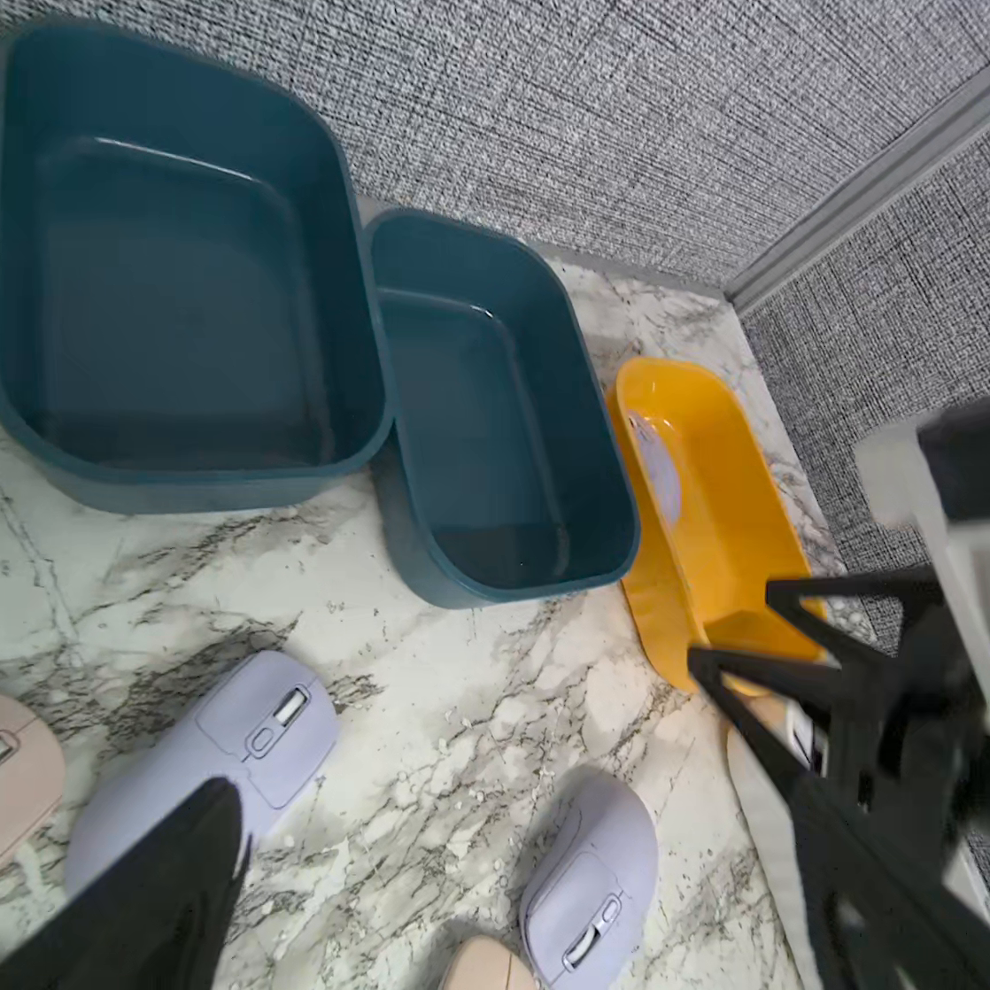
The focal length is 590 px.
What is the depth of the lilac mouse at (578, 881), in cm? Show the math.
Actual span ≈ 6.0 cm
Opposite edges: (538, 863), (646, 912)
Span in the image = √((646 − 538)² + (912 − 863)²) = 119 px
Depth = focal length × actual span ÷ span in the image = 590 × 6.0 ÷ 119 = 29.7 cm
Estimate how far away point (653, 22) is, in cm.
43.5
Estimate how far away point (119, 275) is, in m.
0.31
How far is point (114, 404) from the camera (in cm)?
28.7
